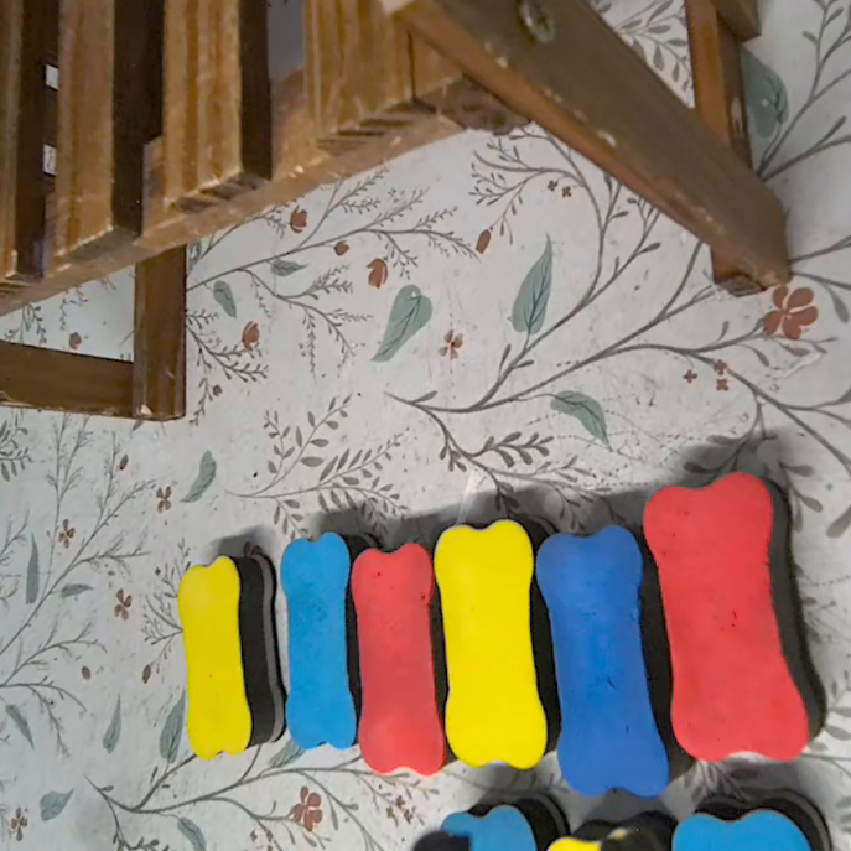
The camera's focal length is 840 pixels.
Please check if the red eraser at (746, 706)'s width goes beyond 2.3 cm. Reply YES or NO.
YES
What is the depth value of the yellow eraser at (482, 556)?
27 cm
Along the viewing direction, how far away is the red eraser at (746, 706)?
22 cm
